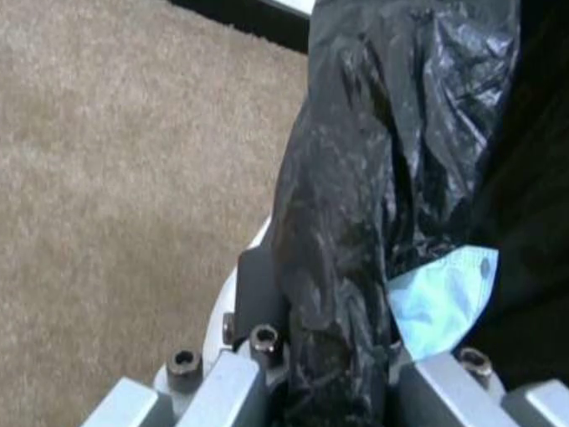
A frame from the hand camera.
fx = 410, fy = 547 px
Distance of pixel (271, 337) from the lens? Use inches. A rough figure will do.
4 in

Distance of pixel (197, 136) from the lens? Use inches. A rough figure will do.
21 in

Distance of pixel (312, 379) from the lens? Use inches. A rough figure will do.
4 in

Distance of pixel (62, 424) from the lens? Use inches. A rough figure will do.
13 in

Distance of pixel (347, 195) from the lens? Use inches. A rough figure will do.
4 in

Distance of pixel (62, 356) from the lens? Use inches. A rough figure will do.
14 in

